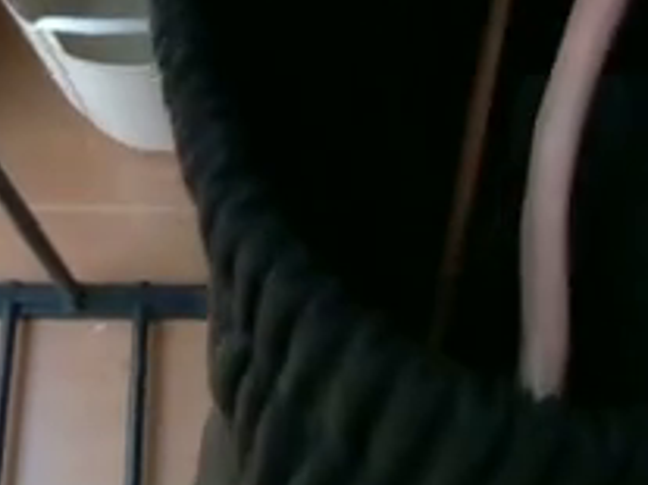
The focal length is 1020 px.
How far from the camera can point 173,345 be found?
1.225 metres

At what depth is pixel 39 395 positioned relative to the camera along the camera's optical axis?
1.194m

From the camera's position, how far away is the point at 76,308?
1.216 m

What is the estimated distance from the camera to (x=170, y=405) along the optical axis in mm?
1198

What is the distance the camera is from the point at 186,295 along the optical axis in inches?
48.64

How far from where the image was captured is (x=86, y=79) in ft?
3.584

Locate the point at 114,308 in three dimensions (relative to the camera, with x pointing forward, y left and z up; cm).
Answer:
(122.5, 25.9, -8.0)

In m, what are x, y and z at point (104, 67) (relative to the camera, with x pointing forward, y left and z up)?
(1.052, 0.234, 0.185)

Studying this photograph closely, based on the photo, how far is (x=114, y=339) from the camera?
1.225 metres

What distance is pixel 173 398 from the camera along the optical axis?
1.202 meters

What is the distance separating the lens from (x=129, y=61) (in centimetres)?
104.3
